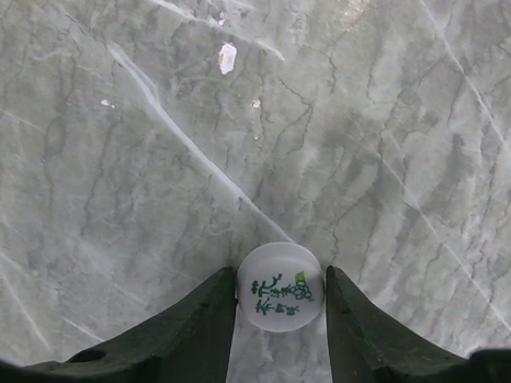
Q1. How far is the white cap from the end of the gripper fingers? Use inches. Use a full sentence.
A1. From the end effector fingertips to the white cap it is 0.2 in.

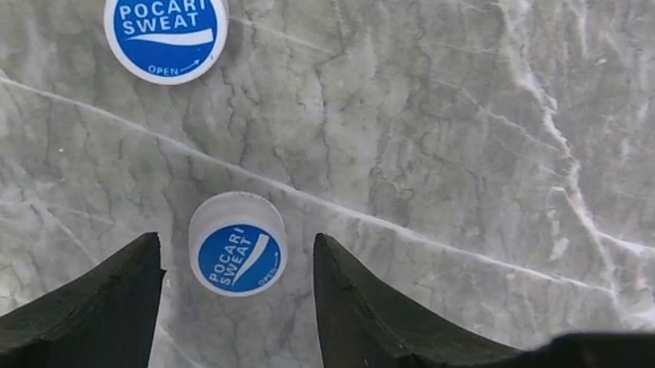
Q2. How far is the blue-topped bottle cap at [166, 5] from the end of the gripper fingers? Use inches. Use a full sentence.
A2. From the end effector fingertips to the blue-topped bottle cap at [166, 5] it is 2.7 in.

